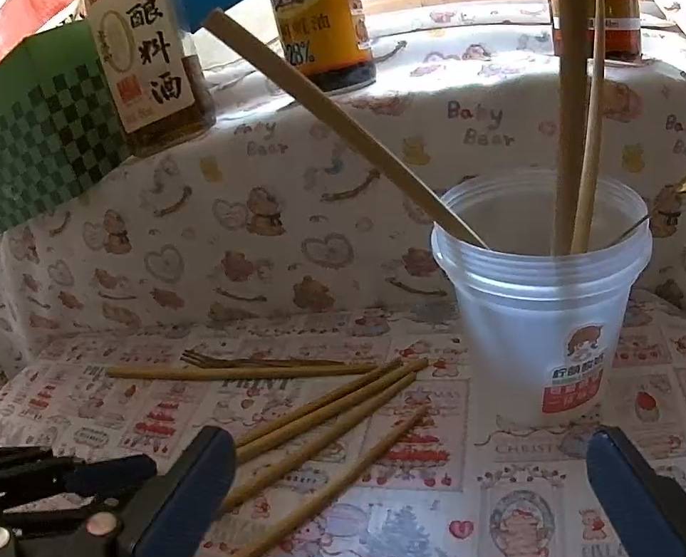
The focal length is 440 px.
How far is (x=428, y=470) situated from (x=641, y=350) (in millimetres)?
146

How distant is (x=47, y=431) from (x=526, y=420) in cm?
36.6

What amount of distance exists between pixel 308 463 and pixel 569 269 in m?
0.16

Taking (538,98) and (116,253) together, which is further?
(116,253)

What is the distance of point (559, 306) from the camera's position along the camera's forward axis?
14.5 cm

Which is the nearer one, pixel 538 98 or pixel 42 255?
pixel 538 98

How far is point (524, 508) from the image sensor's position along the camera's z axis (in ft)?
0.52

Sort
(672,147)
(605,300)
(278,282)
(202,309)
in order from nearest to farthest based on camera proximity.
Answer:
(605,300)
(672,147)
(278,282)
(202,309)

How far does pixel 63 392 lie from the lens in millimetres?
336

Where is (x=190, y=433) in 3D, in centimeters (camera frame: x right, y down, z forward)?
(-10.0, 9.6, 25.5)

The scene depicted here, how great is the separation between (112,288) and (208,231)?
12.7 cm

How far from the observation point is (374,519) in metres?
0.18

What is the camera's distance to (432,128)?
23.2 centimetres

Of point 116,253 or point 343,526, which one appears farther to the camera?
point 116,253

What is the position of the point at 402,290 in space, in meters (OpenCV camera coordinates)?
(0.041, 0.009, 0.301)

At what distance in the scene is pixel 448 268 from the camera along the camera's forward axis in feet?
0.57

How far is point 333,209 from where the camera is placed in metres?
0.27

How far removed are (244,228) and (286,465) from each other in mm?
159

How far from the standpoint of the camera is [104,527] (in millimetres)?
67

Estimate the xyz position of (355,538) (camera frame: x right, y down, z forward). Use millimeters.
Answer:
(2, 116, 172)

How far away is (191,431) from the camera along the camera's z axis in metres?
0.26

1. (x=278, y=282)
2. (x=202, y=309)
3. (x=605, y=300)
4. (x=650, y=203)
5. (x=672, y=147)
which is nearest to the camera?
(x=605, y=300)

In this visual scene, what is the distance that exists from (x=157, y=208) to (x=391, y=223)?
17.1 centimetres
